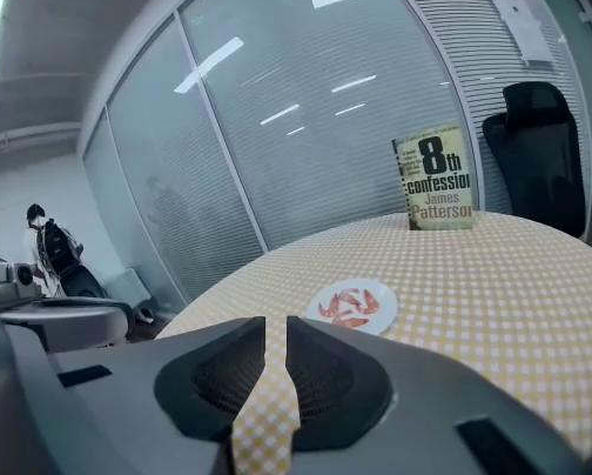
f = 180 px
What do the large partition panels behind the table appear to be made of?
The partition panels appear to be made of glass.
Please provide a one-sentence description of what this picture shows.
A gripper is positioned before a table with a checked covering, on which a round plate with reddish-orange pieces and an upright book rest, while a person wearing a backpack stands in the background of an office-like room.
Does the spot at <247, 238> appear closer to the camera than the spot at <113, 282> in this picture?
Yes
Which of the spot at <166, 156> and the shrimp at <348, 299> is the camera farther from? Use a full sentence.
Comparing how far the spot at <166, 156> and the shrimp at <348, 299> are from the camera, the farther is the spot at <166, 156>.
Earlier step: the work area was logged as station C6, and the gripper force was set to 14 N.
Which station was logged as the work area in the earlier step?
The work area was logged as station C6.
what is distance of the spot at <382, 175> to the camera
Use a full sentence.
The spot at <382, 175> appears at a camera distance of 27.1 in.
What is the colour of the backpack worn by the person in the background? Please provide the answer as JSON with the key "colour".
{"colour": "black"}
